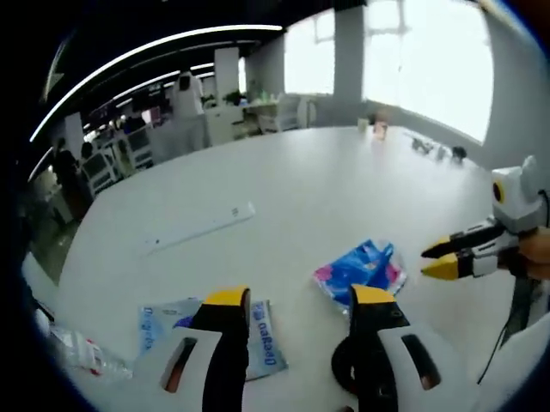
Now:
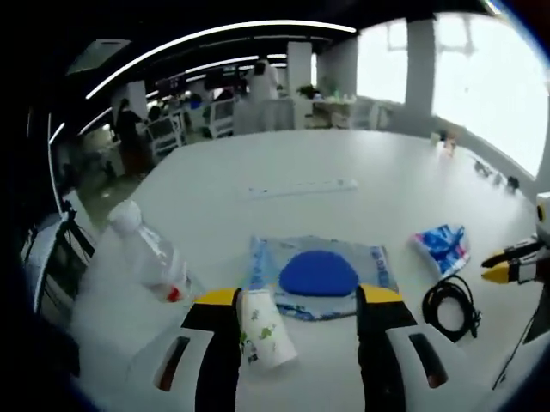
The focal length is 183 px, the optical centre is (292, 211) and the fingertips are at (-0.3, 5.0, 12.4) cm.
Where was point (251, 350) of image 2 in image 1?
out of view
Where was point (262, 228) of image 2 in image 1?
[151, 293]
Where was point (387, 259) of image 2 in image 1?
[271, 320]
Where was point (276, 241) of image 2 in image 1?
[159, 309]
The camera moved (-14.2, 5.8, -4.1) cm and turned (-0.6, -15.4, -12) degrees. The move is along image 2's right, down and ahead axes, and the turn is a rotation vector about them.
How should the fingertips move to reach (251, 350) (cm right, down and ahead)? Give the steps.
Match in image 1: out of view, so can't triangulate
Estimated depth ~ 13.2 cm
Right of the camera ~ -3.9 cm
Down from the camera ~ 13.1 cm
From the fingertips = (right, down, depth) - fingertips = (-3.9, 13.1, 13.2) - (-0.3, 5.0, 12.4) = (-3.6, 8.1, 0.8) cm
Between the fingers? no
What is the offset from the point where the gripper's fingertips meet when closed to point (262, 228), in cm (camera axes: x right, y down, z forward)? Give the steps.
Match in image 1: (151, 293)
Lens distortion: too large to triangulate
Estimated depth ~ 33.7 cm
Right of the camera ~ -5.7 cm
Down from the camera ~ 3.2 cm
From the fingertips = (right, down, depth) - fingertips = (-5.7, 3.2, 33.7) - (-0.3, 5.0, 12.4) = (-5.4, -1.8, 21.3) cm
Between the fingers? no
